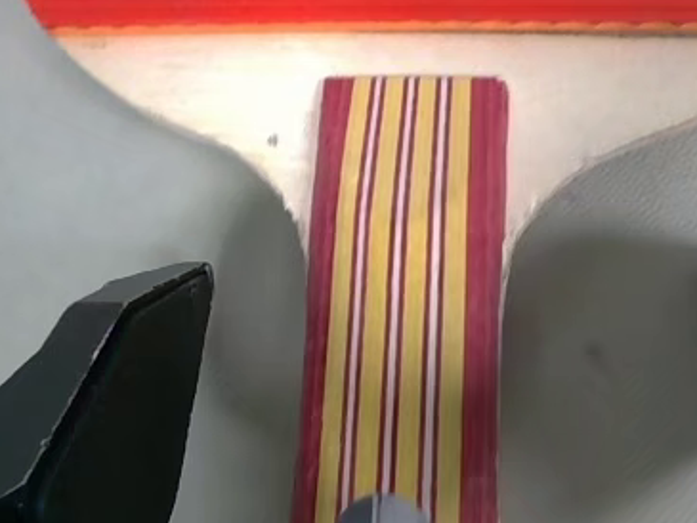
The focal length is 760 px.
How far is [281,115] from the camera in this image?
98mm

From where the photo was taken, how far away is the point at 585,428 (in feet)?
0.327

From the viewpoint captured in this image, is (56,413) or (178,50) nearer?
(56,413)

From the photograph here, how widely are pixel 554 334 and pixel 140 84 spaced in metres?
0.067

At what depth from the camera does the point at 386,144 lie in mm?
94

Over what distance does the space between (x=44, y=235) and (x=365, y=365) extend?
0.191 feet

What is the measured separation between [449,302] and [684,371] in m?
0.035

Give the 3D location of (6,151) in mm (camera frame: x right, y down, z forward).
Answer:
(-55, -18, 121)

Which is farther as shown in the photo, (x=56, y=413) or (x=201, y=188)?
(x=201, y=188)

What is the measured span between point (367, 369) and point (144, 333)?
0.087ft

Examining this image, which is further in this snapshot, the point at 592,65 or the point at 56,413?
the point at 592,65

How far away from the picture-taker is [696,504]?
97 millimetres

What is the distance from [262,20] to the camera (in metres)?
0.101

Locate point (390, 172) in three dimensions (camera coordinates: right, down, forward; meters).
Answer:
(0.005, -0.011, 0.094)

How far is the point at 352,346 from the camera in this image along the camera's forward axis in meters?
0.093

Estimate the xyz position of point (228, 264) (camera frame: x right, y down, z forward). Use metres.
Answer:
(-0.018, 0.000, 0.114)

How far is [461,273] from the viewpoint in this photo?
9.4cm

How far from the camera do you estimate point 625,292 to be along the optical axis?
0.339 feet

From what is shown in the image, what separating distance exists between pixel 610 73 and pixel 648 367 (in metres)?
0.039

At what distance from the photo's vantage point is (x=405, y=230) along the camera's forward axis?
0.096 metres
